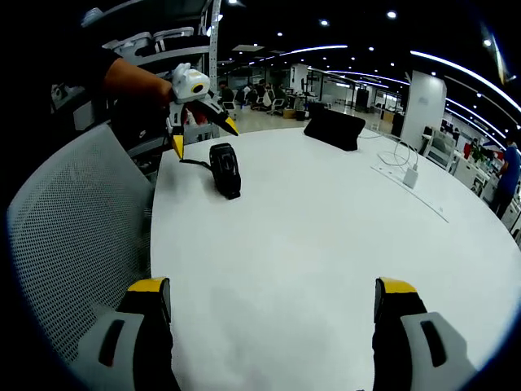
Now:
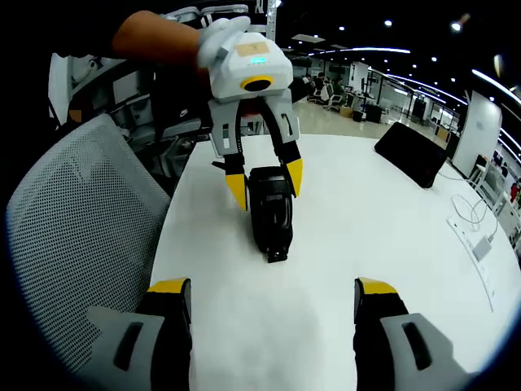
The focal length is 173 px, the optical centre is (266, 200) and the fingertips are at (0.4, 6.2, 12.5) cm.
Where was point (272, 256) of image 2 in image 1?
[230, 195]
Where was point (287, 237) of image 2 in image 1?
[237, 180]
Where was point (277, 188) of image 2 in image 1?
[226, 150]
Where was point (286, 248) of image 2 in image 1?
[238, 187]
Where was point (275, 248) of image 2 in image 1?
[231, 189]
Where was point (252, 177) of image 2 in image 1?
[211, 149]
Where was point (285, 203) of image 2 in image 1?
[232, 158]
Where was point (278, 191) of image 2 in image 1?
[227, 151]
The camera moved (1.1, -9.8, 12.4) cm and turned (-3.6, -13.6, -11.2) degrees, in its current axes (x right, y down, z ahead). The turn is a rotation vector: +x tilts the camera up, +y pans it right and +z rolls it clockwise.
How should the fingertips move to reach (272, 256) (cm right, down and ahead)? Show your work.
In image 1: (230, 195)
Lens distortion: small
With the camera's turn undone = (230, 195) rotated by (3.6, 13.6, 11.2) degrees = (274, 181)
Shift in y = 181 - 256 = -75 px
Pixels from centre = 181 - 200 = -19 px
Depth = (focal length * move down - pixels from centre * move ahead) / shift = (173 * (-9.8) - (-19) * 12.4) / (-75) = (-1695.4 - (-235.6)) / (-75) = -1459.8 / (-75) = 19.5 cm
Right of the camera ~ 0.6 cm
Down from the camera ~ 6.6 cm
From the fingertips = (right, down, depth) - fingertips = (0.6, 6.6, 19.5) - (0.4, 6.2, 12.5) = (0.2, 0.4, 7.0) cm
Between the fingers? no
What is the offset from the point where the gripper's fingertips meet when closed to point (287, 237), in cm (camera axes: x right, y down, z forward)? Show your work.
In image 1: (237, 180)
Lens distortion: small
With the camera's turn undone = (237, 180) rotated by (3.6, 13.6, 11.2) degrees = (284, 168)
Shift in y = 168 - 237 = -69 px
Pixels from centre = 168 - 200 = -32 px
Depth = (focal length * move down - pixels from centre * move ahead) / shift = (173 * (-9.8) - (-32) * 12.4) / (-69) = (-1695.4 - (-396.8)) / (-69) = -1298.6 / (-69) = 18.8 cm
Right of the camera = (x - centre x) * depth / focal length = (287 - 266) * 18.8 / 173 = 2.3 cm
Down from the camera = (y - centre y) * depth / focal length = (237 - 200) * 18.8 / 173 = 4.0 cm
From the fingertips = (right, down, depth) - fingertips = (2.3, 4.0, 18.8) - (0.4, 6.2, 12.5) = (1.9, -2.2, 6.3) cm
Between the fingers? no
